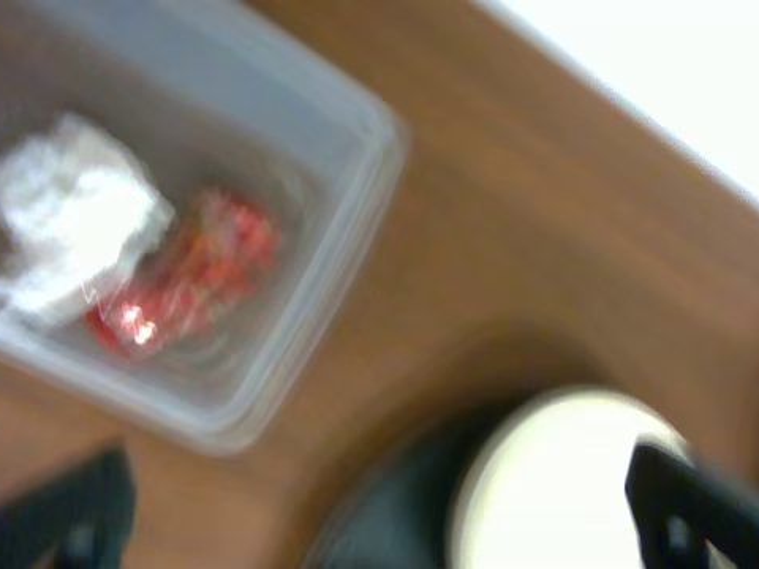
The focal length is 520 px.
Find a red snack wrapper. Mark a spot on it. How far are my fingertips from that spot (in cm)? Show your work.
Where the fingertips would meet: at (378, 467), depth: about 9.5 cm
Red snack wrapper: at (204, 269), depth: about 29.4 cm
Forward = object depth - fingertip depth = 29.4 - 9.5 = 19.9 cm
Right of the fingertips: about -10.2 cm
Down from the fingertips: about -4.3 cm
Total distance = sqrt(forward^2 + right^2 + down^2) = sqrt(19.9^2 + (-10.2)^2 + (-4.3)^2) = 22.8 cm
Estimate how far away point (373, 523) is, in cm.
32.4
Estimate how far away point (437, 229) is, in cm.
38.1
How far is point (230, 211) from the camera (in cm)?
32.1
